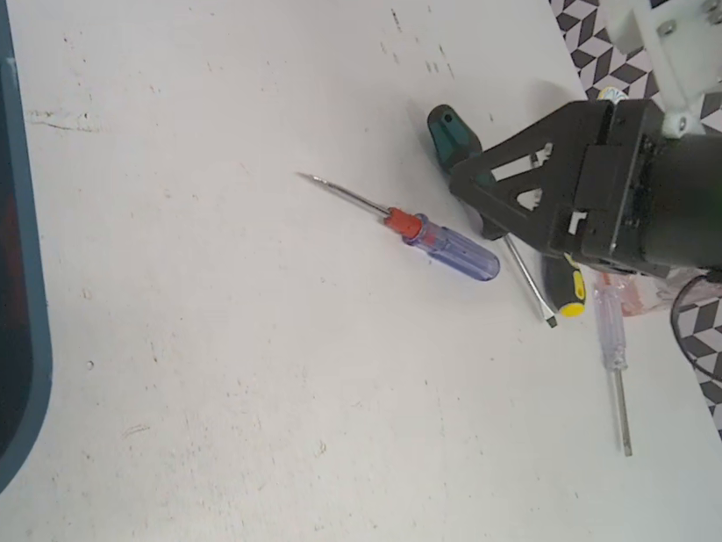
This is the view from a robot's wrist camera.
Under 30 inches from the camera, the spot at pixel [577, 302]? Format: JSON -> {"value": true}
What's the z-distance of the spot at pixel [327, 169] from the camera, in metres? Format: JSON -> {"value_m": 0.394}
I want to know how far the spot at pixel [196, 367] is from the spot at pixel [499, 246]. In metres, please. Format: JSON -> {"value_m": 0.305}
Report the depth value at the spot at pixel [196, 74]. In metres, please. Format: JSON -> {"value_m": 0.343}
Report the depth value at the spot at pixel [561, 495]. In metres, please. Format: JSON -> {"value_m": 0.438}
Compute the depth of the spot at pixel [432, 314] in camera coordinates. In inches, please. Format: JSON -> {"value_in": 16.2}
